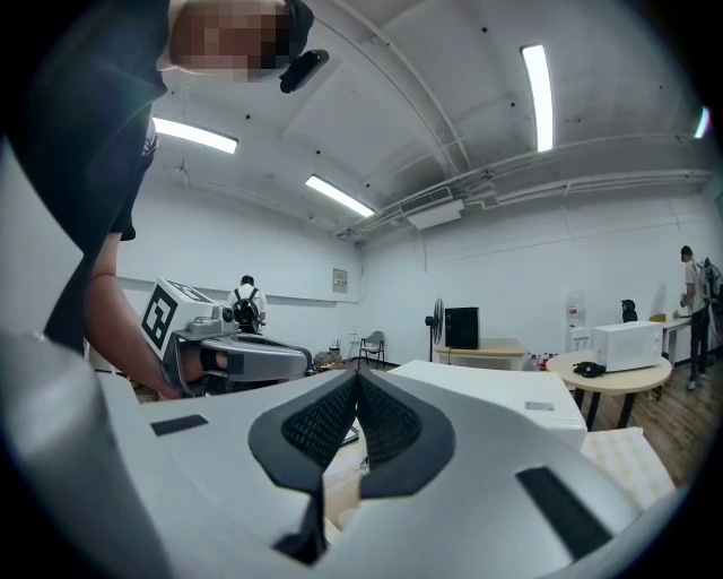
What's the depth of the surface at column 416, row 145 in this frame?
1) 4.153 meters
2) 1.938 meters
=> 2
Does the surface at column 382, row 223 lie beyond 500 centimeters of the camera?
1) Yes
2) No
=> 2
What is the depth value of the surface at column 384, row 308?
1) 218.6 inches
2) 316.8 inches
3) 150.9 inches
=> 3
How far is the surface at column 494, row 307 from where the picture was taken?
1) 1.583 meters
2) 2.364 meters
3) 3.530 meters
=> 2
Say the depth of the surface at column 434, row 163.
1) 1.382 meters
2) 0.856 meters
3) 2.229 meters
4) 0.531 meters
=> 3
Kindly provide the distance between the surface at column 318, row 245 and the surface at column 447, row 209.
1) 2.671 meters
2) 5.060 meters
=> 1
